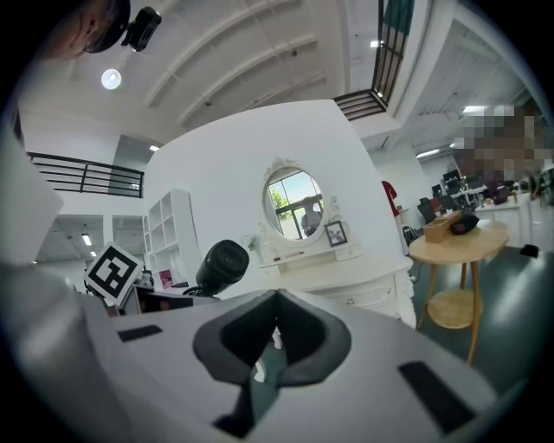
Prompt: In this image, which is closer: the point at (x=254, y=140) or the point at (x=383, y=155)?
Response: the point at (x=254, y=140)

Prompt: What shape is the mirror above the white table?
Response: The mirror is oval, nearly round.

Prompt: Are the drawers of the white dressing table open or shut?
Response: Shut

Prompt: Looking at this photo, what's the depth of the spot seen at (x=222, y=266)?
Response: 174 millimetres

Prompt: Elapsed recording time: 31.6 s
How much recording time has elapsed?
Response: The elapsed recording time is 31.6 seconds.

Prompt: quick q: the point at (x=239, y=129) under 900 millimetres from the cam?
Response: no

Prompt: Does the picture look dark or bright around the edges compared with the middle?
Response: The corners are dark, while the middle of the picture is bright.

